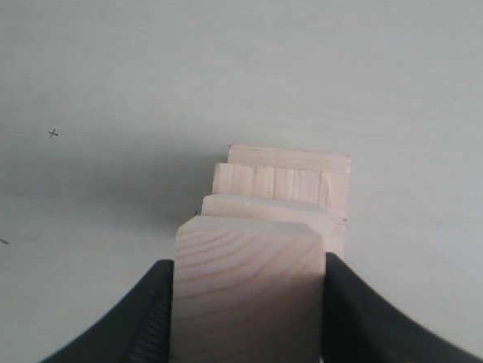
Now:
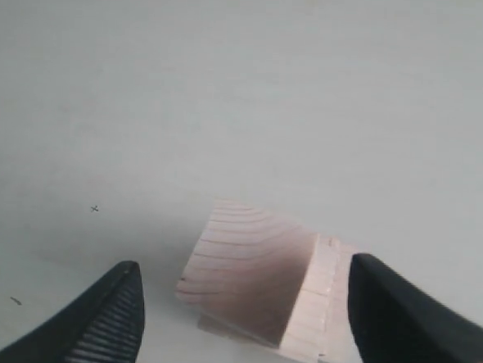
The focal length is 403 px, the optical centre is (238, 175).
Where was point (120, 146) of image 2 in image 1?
[61, 53]
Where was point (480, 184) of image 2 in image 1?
[479, 44]
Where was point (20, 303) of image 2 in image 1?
[6, 242]
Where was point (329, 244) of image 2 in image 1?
[318, 178]
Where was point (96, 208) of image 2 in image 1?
[54, 132]
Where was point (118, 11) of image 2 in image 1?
out of view
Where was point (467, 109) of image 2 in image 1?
out of view
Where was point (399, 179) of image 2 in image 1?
[389, 51]
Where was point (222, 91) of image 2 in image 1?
out of view
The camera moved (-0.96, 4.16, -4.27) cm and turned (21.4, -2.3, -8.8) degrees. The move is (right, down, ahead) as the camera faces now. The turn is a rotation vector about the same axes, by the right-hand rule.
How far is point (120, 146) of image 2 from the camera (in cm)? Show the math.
Same point in image 1: (61, 53)
Lens distortion: small
Without the rotation = (61, 53) rotated by (-21.4, 2.3, 8.8) degrees = (96, 185)
Disparity in y = 185 - 146 = 39 px
Pixels from centre = 185 - 175 = 10 px
Depth = (focal length * move down - pixels from centre * move ahead) / disparity = (403 * 4.16 - 10 * (-4.27)) / 39 = (1676.48 - (-42.7)) / 39 = 1719.18 / 39 = 44.1 cm
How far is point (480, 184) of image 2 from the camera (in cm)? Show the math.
Same point in image 1: (479, 44)
Lens distortion: small
Without the rotation = (479, 44) rotated by (-21.4, 2.3, 8.8) degrees = (499, 236)
Disparity in y = 236 - 184 = 52 px
Pixels from centre = 236 - 175 = 61 px
Depth = (focal length * move down - pixels from centre * move ahead) / disparity = (403 * 4.16 - 61 * (-4.27)) / 52 = (1676.48 - (-260.47)) / 52 = 1936.95 / 52 = 37.2 cm
